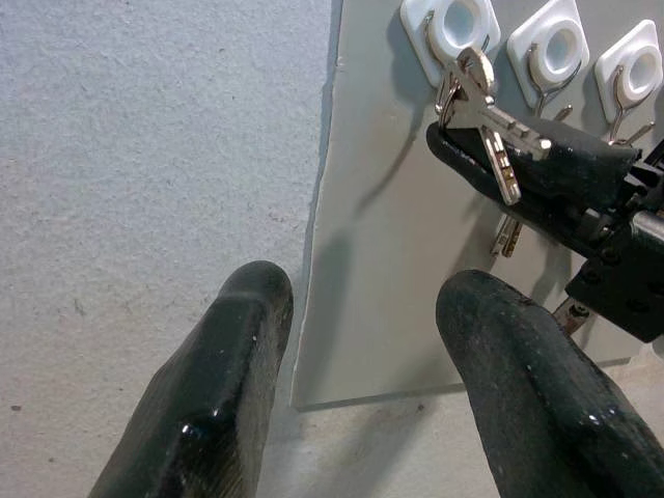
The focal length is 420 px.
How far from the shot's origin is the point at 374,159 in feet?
0.633

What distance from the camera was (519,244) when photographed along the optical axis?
0.796ft

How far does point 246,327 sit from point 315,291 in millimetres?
140

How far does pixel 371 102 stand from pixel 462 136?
57mm

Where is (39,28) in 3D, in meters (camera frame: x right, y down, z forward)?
(-0.096, -0.072, 0.138)

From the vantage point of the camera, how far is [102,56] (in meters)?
0.146

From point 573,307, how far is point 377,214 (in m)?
0.093

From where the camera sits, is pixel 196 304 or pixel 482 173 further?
pixel 196 304

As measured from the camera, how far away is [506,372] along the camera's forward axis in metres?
0.069

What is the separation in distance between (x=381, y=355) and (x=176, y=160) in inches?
5.94

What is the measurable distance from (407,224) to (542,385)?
155 mm

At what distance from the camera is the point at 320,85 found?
174 mm

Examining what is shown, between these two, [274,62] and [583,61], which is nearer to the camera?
[274,62]

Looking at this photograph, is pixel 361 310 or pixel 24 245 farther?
pixel 361 310

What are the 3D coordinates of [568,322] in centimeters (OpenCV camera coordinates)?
(10.0, 3.1, 17.7)

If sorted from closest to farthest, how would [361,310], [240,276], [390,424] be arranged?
[240,276]
[361,310]
[390,424]

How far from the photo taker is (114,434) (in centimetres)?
19.9

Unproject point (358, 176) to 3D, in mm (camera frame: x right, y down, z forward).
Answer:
(12, -32, 194)

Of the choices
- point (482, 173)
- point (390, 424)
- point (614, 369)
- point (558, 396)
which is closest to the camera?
point (558, 396)

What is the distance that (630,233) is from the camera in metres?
0.116

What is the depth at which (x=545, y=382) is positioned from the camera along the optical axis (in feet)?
0.199

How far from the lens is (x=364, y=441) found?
0.880ft
